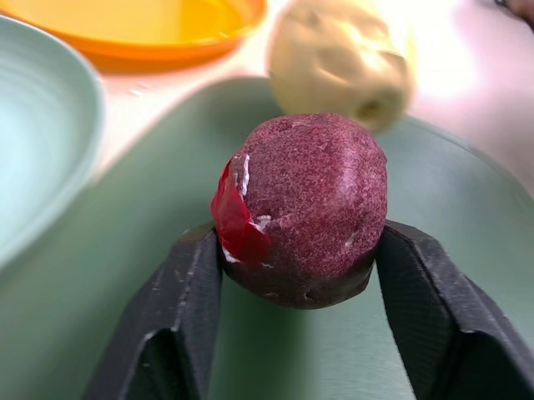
In the real world, how wide is the maroon ball @ (x=309, y=171)?
1: 7 cm
2: 4 cm
3: 12 cm
2
How far from the camera would you say the maroon ball @ (x=309, y=171) is?
1: 9 cm
2: 3 cm
3: 4 cm
4: 6 cm
1
How long is the maroon ball @ (x=309, y=171) physically?
1: 9 cm
2: 6 cm
2
